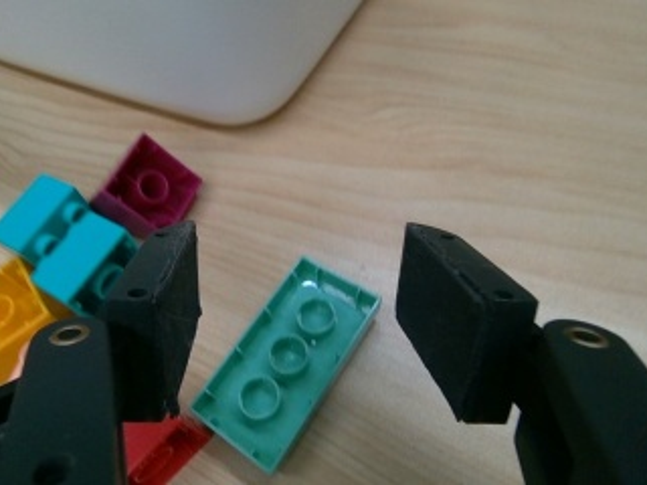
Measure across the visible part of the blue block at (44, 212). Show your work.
Physical span ≈ 3.1 cm
Edge pixels: (10, 250), (69, 186)
Span in pixels = √((69 − 10)² + (250 − 186)²) = 87 px
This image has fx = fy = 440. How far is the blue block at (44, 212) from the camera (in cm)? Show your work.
Depth = focal length × physical span / span in pixels = 440 × 3.1 / 87 = 15.7 cm
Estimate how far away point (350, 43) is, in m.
0.24
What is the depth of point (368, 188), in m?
0.18
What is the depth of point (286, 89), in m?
0.20
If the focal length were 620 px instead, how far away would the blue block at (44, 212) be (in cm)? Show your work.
Depth = focal length × physical span / span in pixels = 620 × 3.1 / 87 = 22.1 cm
